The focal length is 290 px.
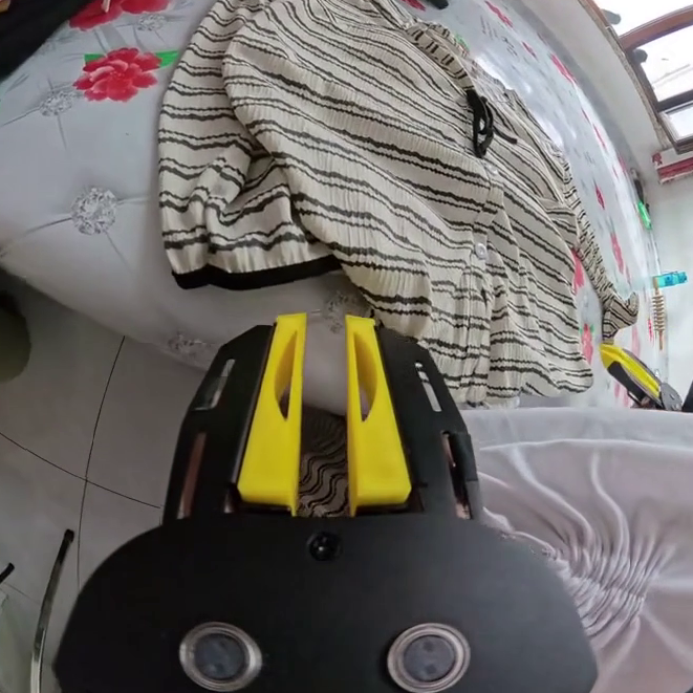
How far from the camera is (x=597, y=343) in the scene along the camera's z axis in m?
0.506

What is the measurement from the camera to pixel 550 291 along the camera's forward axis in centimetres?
37.5

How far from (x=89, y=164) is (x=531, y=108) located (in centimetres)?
81.8

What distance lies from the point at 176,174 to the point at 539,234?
17.32 inches

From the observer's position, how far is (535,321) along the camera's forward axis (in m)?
0.342

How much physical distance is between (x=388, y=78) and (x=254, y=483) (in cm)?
38.9

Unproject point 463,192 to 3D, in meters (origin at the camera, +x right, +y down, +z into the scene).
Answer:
(0.130, -0.164, 0.278)

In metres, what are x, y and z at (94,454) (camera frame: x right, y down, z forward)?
(-0.838, 0.390, 0.738)

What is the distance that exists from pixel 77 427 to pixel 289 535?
1136 millimetres

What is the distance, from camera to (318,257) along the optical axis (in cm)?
17.6

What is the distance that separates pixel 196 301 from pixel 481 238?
30.1 centimetres

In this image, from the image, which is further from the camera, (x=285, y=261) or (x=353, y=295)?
(x=353, y=295)

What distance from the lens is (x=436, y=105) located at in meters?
0.278

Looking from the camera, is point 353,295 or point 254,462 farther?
point 353,295

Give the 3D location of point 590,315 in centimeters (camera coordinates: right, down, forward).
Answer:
(50.8, -5.2, 48.7)

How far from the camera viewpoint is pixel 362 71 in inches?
9.23

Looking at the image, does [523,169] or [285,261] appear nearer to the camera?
[285,261]

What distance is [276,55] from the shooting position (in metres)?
0.181

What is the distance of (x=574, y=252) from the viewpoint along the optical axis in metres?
0.452

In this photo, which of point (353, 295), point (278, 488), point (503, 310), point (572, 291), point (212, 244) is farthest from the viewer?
point (572, 291)

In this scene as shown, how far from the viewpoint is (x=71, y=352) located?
2.363ft

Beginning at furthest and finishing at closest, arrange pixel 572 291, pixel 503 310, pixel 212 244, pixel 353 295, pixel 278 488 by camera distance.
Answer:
pixel 572 291
pixel 503 310
pixel 353 295
pixel 212 244
pixel 278 488

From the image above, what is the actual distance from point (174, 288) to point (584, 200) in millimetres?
868
